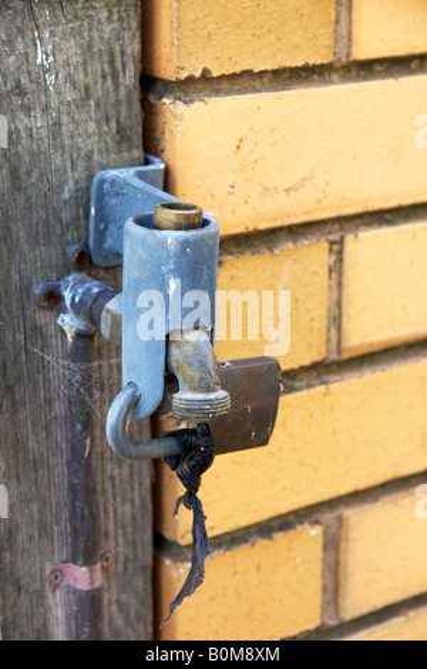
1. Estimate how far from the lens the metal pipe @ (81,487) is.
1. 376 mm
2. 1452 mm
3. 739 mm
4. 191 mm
3
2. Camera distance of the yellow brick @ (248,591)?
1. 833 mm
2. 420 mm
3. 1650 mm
1
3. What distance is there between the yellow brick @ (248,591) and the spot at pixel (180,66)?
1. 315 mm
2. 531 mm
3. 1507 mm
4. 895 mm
1
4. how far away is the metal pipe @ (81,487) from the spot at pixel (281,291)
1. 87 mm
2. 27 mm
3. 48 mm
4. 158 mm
4
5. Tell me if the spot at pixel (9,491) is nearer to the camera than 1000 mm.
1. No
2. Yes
2
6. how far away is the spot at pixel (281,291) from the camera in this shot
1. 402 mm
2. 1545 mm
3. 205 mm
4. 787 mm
4
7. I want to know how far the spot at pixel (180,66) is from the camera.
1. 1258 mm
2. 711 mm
2
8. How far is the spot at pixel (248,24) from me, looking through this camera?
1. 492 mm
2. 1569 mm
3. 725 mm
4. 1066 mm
3
